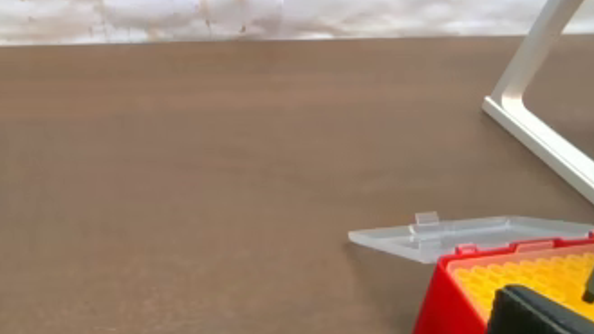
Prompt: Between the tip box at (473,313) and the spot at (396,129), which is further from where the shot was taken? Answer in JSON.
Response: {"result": "spot at (396,129)"}

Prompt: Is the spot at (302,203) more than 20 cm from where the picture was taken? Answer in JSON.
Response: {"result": true}

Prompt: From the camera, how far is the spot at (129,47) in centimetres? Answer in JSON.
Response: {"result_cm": 57.9}

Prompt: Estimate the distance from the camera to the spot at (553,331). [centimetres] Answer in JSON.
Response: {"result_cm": 8.6}

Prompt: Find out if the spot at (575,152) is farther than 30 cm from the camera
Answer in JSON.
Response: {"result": true}

